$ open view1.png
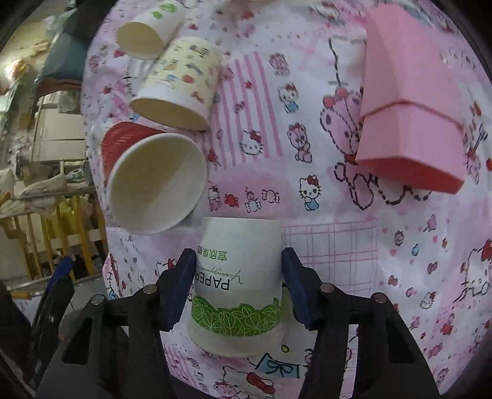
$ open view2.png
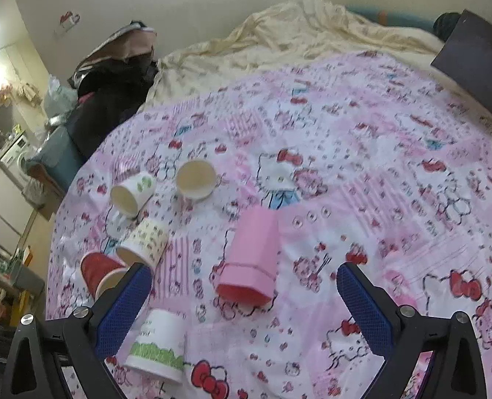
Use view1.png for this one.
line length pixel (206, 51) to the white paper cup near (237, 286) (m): 0.171
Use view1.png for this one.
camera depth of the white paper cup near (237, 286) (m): 0.099
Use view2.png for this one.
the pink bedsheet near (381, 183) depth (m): 0.294
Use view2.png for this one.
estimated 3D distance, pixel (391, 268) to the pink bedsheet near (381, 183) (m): 0.131
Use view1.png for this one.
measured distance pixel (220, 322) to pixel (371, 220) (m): 0.118
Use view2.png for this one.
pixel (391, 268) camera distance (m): 0.223
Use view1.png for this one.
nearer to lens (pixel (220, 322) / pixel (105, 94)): pixel (220, 322)
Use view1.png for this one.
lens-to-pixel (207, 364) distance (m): 0.181
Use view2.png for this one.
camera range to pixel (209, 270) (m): 0.303
